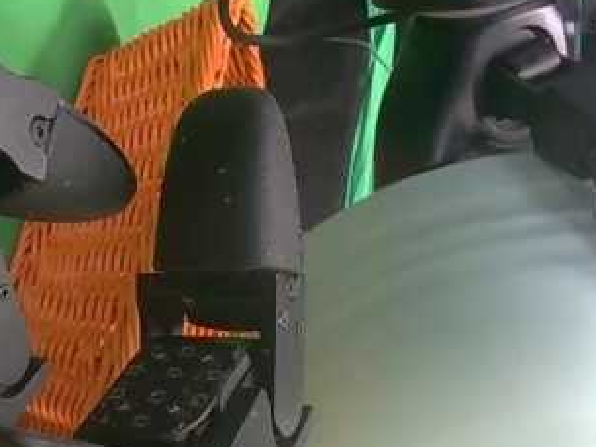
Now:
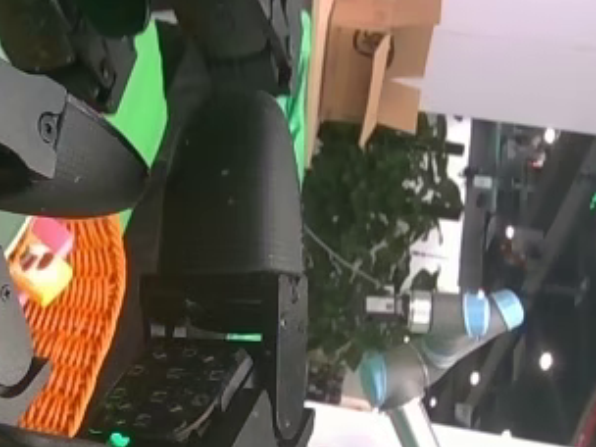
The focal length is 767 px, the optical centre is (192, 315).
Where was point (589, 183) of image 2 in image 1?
out of view
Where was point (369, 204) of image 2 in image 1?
hidden
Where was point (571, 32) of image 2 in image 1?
out of view
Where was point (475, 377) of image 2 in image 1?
hidden
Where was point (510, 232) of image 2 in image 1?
out of view
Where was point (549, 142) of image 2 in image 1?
out of view
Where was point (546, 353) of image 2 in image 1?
out of view
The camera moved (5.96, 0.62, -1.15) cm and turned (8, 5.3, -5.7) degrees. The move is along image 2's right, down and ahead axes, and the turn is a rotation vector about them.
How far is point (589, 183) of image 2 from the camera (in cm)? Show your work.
Same point in image 1: out of view, so can't triangulate
Estimated depth ≈ 500.3 cm
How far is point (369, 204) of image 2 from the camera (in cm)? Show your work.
Same point in image 1: hidden, so can't triangulate
Estimated depth ≈ 393.0 cm
